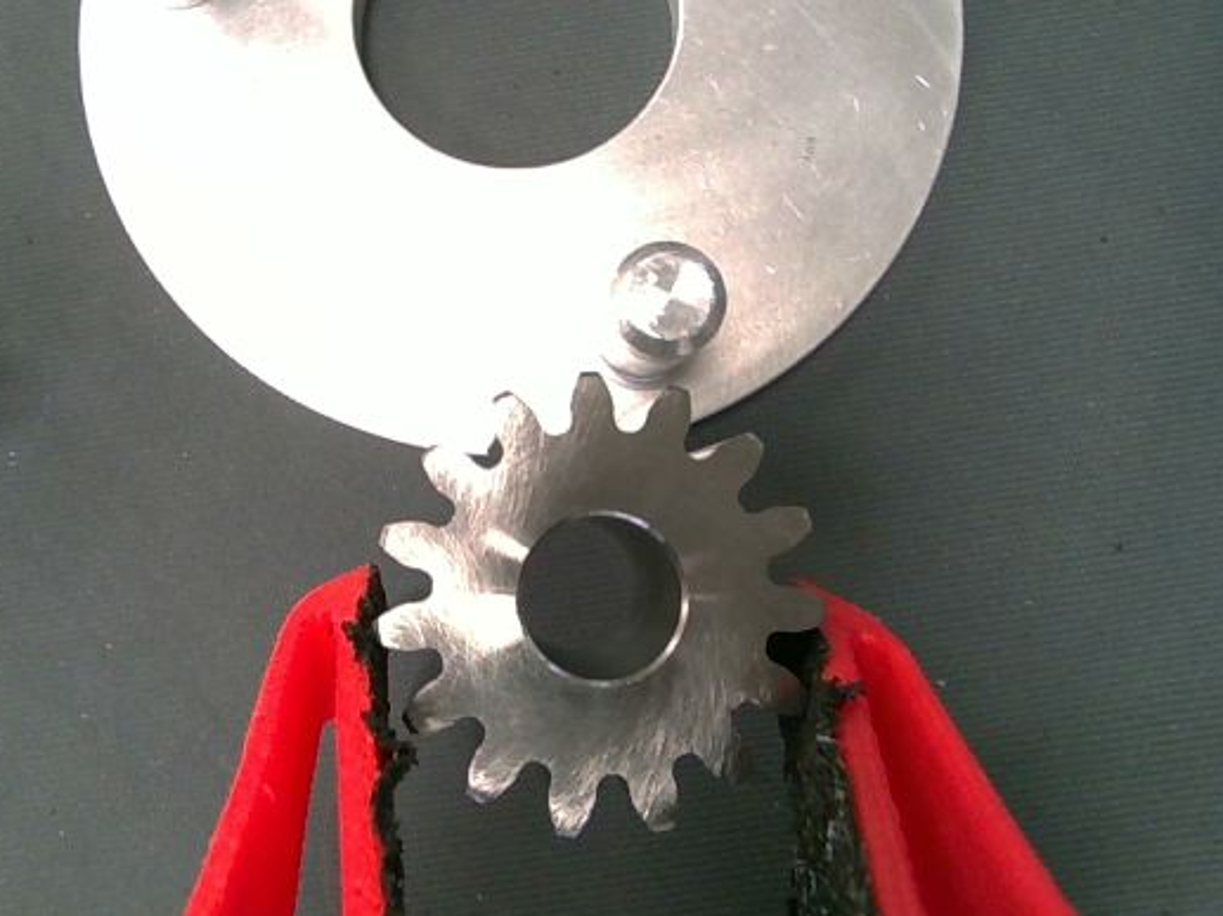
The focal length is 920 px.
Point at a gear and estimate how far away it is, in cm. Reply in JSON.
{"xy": [594, 730], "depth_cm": 8.2}
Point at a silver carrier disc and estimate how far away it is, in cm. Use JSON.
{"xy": [389, 280], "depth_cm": 13.7}
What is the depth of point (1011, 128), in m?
0.144
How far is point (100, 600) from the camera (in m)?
0.140
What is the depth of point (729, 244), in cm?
13.6
